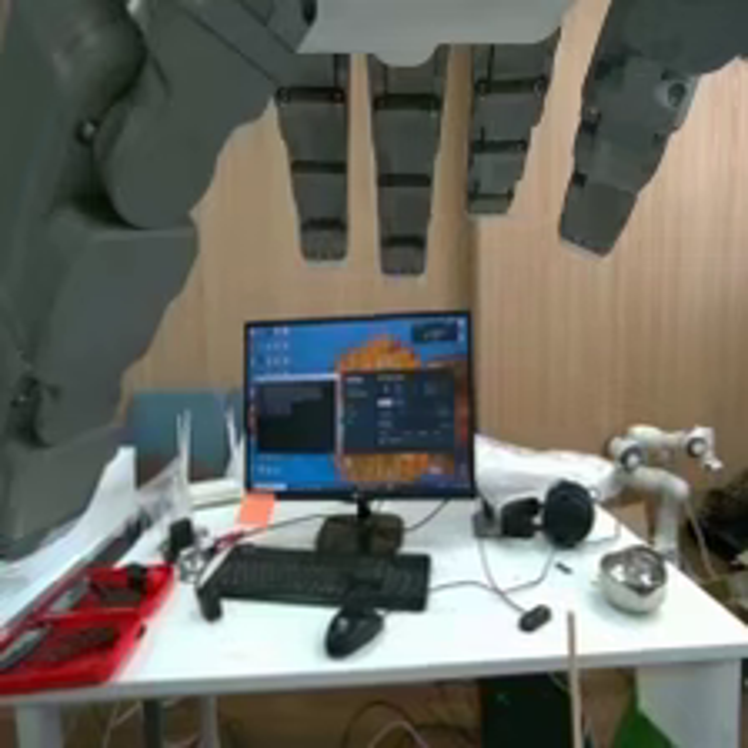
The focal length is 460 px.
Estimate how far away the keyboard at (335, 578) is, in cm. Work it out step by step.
Actual size ≈ 44.0 cm
Opposite edges: (215, 571), (429, 584)
Size in pixels = √((429 − 215)² + (584 − 571)²) = 214 px
Distance from the camera = focal length × actual size ÷ size in pixels = 460 × 44.0 ÷ 214 = 94.6 cm
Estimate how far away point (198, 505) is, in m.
1.33
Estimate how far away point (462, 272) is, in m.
2.79
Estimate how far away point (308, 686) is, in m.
0.70
